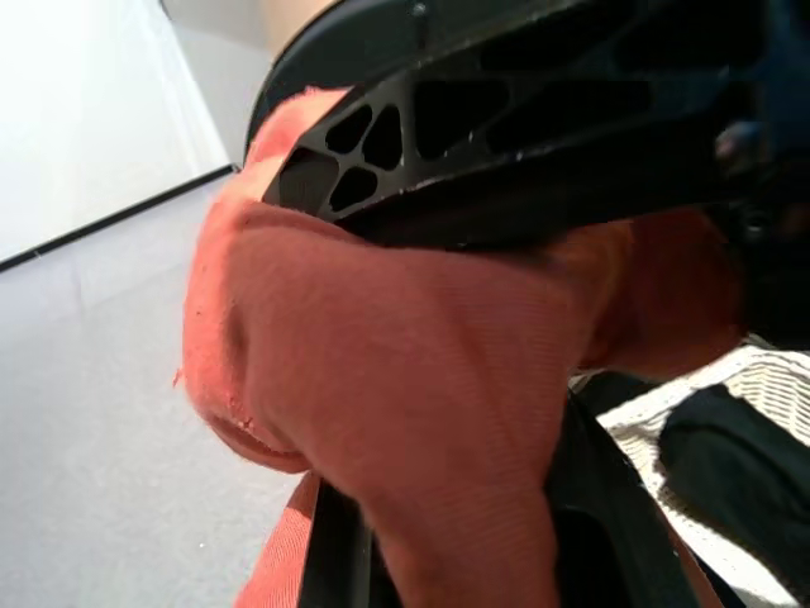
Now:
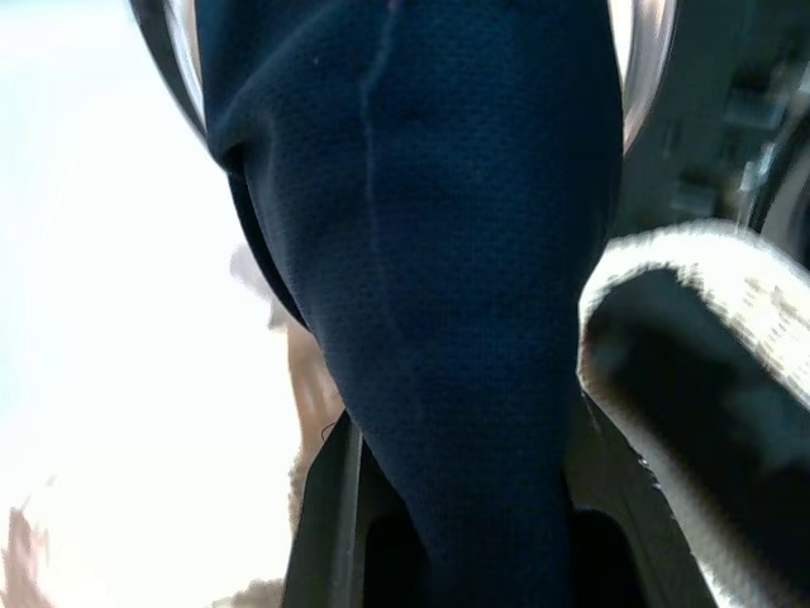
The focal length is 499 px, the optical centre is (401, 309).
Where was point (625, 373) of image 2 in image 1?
[708, 492]
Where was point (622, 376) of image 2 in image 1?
[706, 496]
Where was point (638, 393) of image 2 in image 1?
[724, 509]
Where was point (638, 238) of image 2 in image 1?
[688, 368]
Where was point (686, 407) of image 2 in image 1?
[771, 518]
